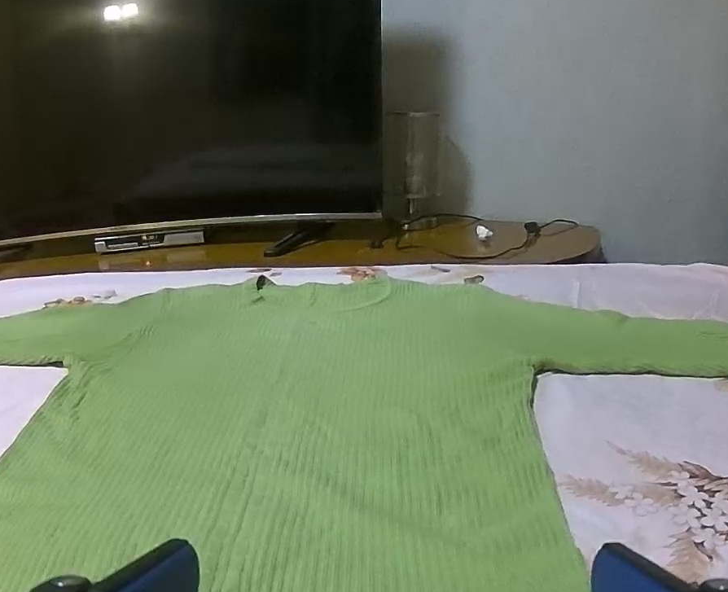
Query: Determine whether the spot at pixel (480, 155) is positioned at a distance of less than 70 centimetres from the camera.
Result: no
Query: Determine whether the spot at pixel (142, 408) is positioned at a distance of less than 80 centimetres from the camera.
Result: yes
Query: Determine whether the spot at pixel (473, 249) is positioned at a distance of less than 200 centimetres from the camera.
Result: yes
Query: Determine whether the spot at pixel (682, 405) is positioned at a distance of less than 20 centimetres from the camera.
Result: no
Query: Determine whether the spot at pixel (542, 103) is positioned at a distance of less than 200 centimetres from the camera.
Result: yes
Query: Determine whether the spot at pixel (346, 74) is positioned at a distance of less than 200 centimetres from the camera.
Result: yes
